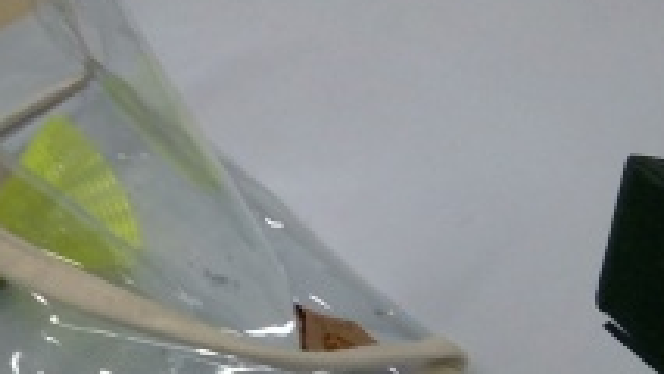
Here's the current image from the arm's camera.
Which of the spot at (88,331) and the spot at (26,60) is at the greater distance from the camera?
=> the spot at (26,60)
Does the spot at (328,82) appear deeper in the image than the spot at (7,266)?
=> yes
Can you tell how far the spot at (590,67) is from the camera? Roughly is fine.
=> 336 millimetres
